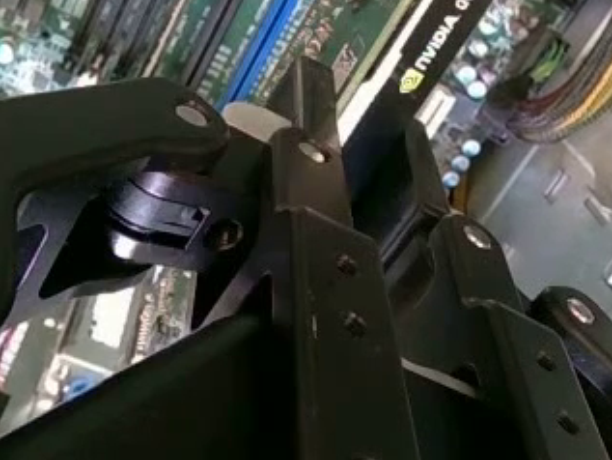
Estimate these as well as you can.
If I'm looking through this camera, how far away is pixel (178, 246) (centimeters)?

Roughly 11.3 cm.

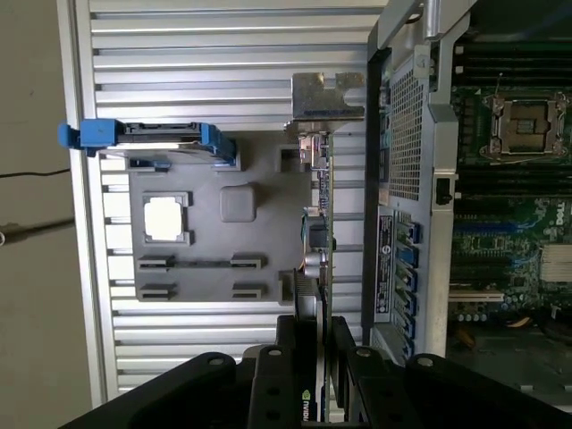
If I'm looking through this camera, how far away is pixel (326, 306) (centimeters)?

Roughly 15.9 cm.

